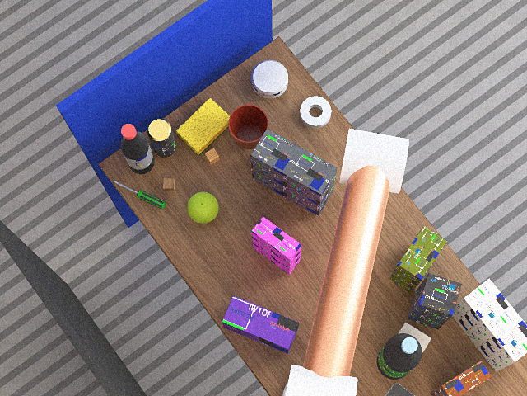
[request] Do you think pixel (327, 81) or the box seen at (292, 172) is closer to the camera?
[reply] box seen at (292, 172)
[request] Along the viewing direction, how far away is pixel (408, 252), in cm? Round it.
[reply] 229
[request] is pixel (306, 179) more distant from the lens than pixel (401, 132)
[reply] no
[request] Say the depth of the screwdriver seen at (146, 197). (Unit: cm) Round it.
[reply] 249
